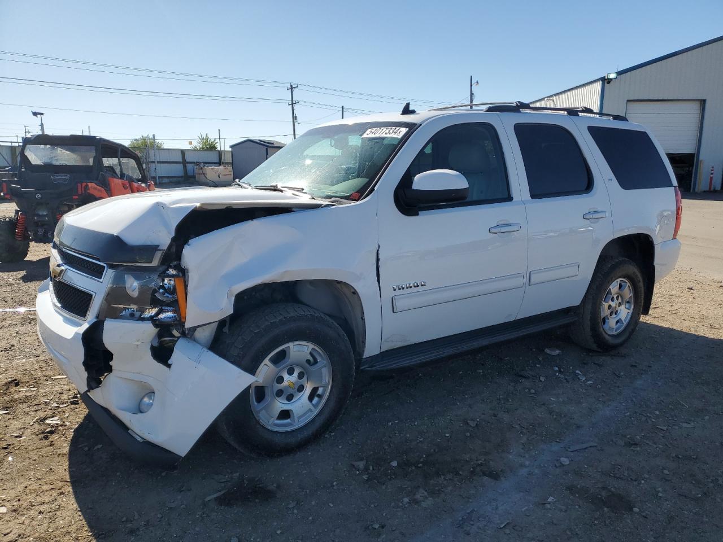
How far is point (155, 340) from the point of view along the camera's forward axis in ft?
8.78

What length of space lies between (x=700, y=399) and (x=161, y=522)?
381 cm

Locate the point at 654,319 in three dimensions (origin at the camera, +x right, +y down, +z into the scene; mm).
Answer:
(3278, 546, 5980)

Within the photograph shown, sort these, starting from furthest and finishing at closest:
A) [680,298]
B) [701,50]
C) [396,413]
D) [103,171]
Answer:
[701,50] → [103,171] → [680,298] → [396,413]

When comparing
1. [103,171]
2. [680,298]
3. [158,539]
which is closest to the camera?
[158,539]

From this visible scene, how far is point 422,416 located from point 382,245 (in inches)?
50.4

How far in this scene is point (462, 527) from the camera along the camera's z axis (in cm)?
262

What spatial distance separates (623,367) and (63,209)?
28.1 feet

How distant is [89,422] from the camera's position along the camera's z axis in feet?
11.7

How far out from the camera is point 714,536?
2547mm

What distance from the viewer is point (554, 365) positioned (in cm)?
466

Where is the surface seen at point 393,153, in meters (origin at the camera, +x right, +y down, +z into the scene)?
(0.21, -0.77, 3.51)

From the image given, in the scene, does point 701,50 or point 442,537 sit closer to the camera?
point 442,537

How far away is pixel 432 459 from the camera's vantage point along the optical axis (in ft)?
10.5

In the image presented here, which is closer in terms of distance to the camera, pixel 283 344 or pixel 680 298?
pixel 283 344

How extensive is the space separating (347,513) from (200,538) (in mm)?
717

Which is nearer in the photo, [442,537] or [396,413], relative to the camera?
[442,537]

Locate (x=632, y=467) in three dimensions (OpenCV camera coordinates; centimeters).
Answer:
(159, 115, 313)

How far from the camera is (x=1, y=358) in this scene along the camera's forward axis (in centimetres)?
457

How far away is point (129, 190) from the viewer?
33.3 feet

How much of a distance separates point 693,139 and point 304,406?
30237mm

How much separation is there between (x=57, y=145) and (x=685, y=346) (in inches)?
405

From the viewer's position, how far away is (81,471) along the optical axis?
3.04 meters
